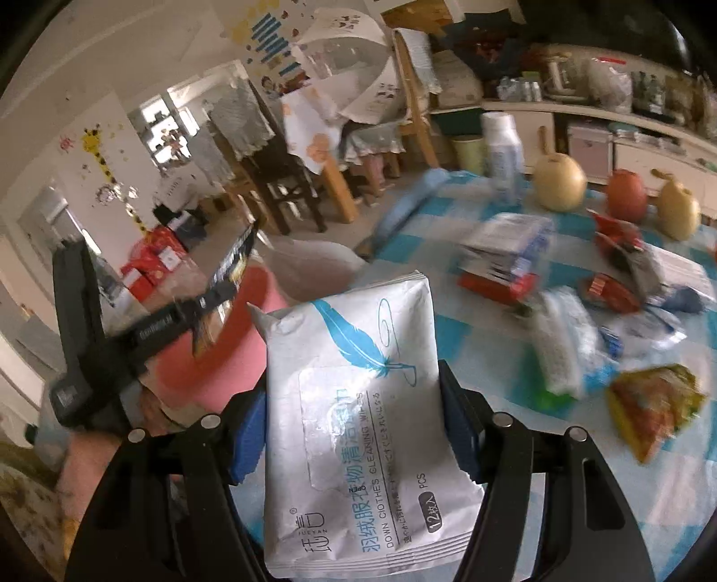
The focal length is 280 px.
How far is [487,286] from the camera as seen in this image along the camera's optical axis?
0.24 meters

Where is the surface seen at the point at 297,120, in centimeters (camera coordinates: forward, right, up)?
(104.8, -28.9, 80.3)

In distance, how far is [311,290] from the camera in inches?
17.86

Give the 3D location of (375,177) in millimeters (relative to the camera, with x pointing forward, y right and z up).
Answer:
(1597, 92, 736)

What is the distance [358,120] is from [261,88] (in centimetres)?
170.4

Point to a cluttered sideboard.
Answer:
[627, 129]

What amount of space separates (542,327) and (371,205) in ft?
4.79

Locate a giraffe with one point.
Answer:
(101,157)

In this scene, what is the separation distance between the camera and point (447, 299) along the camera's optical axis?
27.0 cm

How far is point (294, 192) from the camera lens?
4.851 feet

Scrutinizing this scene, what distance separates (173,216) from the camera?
2.48 m

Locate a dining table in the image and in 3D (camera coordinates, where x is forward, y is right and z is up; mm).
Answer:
[463,351], at (223, 88, -47)

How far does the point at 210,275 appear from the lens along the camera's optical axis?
1861mm

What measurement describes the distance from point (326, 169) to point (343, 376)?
1.33 m

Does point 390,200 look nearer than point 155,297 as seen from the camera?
Yes

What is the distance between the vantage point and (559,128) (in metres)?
0.82

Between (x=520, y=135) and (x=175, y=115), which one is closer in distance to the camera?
(x=520, y=135)

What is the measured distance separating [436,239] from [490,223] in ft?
0.32

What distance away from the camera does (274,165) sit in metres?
1.32

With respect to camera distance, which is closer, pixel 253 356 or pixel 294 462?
pixel 294 462
